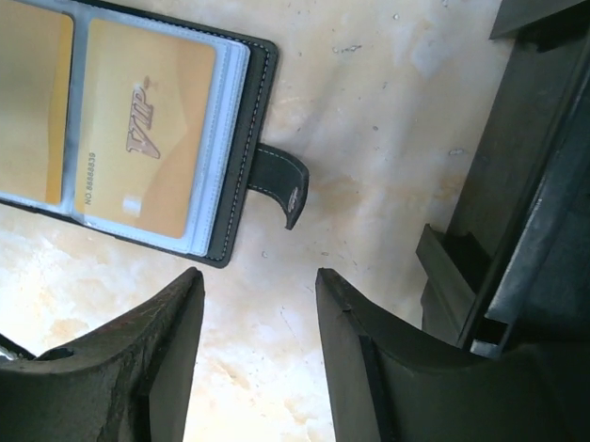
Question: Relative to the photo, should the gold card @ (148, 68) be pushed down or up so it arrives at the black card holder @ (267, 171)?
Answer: Down

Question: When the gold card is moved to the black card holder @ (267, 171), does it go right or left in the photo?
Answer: Right

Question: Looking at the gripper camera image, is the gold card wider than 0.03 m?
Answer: Yes

